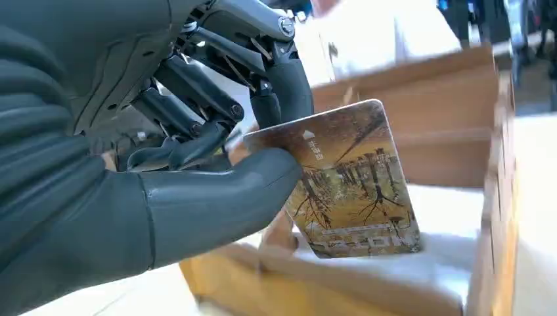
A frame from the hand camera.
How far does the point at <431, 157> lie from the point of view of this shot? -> Looks like 164 millimeters.
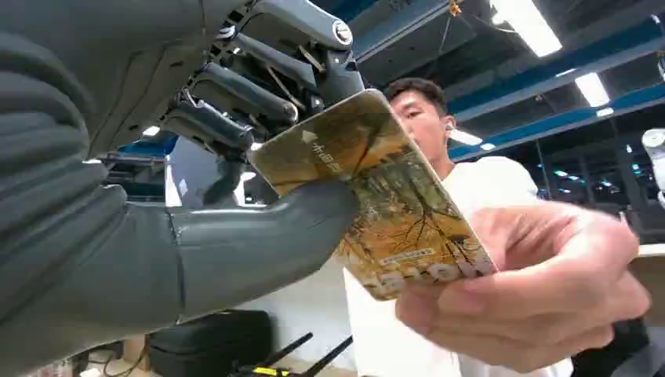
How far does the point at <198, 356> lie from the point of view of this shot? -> Looks like 600 millimeters.
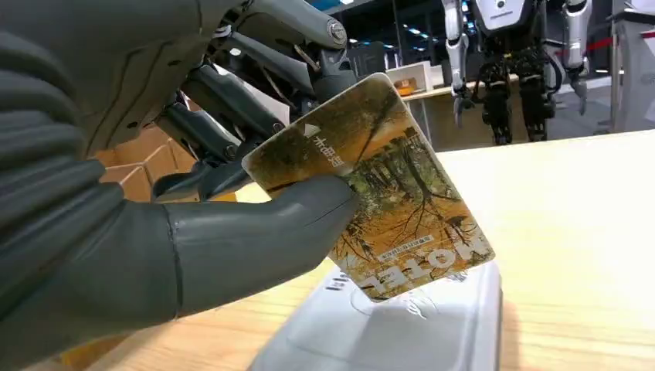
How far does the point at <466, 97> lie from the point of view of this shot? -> Looks like 2004 millimeters.
